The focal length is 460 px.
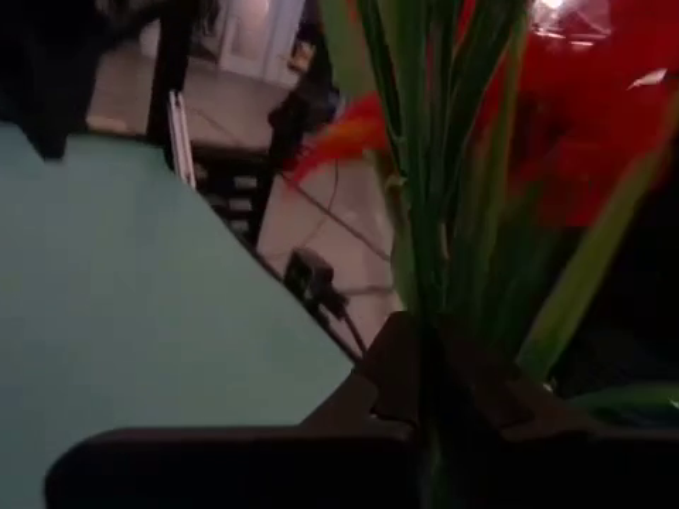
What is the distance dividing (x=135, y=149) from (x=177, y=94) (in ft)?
0.380

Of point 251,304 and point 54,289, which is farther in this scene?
point 251,304

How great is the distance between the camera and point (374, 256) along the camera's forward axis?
3.061 metres

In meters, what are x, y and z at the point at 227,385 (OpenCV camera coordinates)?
(-0.084, 0.099, 0.355)

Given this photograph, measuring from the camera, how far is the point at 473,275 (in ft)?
0.346

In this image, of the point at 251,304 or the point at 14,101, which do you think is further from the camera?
the point at 251,304

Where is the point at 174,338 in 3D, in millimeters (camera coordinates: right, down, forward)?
(-133, 69, 388)

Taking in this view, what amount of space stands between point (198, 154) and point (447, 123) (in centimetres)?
80.1

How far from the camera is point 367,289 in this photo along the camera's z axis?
8.499ft

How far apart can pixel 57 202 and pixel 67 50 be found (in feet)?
0.955

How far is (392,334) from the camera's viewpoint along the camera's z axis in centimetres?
9.3

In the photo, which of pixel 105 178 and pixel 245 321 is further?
pixel 105 178

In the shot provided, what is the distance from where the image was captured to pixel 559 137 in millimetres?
109

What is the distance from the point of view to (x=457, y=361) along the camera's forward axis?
0.078 m

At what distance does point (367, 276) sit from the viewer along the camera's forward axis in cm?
274.9

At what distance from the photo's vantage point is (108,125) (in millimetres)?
799

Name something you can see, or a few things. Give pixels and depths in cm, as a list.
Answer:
- red blossoms [611,85]: 10.8 cm

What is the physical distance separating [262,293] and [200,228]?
0.502 ft
